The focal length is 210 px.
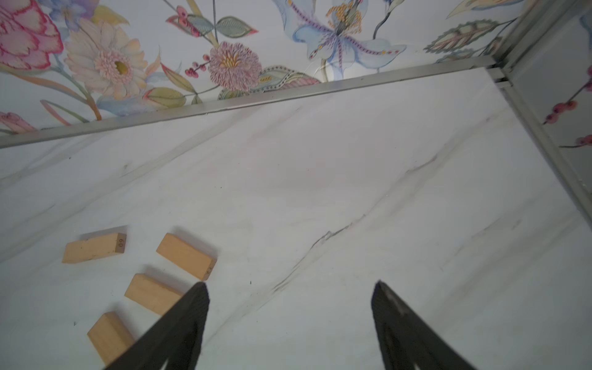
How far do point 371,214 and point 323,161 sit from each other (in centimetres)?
9.3

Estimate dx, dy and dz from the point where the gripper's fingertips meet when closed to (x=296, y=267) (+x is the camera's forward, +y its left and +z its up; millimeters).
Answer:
(157, -10, -54)

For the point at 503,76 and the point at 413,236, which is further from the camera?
the point at 503,76

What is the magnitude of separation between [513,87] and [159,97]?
60.9 centimetres

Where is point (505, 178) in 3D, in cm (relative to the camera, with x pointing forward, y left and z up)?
(26.2, -27.4, -0.4)

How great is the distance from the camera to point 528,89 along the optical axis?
34.2cm

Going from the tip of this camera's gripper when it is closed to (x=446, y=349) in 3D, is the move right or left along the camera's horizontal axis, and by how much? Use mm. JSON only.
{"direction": "right", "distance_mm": 46}

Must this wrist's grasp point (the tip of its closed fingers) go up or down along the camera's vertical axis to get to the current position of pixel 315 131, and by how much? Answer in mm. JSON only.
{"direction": "up", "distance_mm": 114}

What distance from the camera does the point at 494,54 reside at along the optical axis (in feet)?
1.197

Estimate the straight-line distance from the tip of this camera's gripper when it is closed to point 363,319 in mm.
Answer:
180

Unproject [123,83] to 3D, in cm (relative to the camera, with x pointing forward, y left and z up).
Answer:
(36.0, 28.8, 14.9)

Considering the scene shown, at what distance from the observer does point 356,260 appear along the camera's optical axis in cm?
24.6

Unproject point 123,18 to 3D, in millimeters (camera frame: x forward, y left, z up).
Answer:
(283, 226, 201)

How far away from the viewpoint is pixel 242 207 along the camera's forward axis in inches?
11.36

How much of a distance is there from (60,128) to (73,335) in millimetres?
375

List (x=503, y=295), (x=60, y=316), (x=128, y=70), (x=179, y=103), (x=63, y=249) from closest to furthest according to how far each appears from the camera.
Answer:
(x=503, y=295) < (x=60, y=316) < (x=63, y=249) < (x=128, y=70) < (x=179, y=103)

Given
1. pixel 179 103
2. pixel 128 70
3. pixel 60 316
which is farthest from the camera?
pixel 179 103

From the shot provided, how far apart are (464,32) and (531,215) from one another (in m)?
0.279

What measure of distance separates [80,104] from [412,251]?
1.944ft

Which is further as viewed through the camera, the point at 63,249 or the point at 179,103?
the point at 179,103

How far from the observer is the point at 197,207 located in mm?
297

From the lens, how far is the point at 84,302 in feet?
0.872

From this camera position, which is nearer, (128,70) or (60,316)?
(60,316)

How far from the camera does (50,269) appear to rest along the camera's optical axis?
287mm

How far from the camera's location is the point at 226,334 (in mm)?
233

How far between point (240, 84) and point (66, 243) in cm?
35.1

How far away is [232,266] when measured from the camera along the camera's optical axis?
26.0 cm
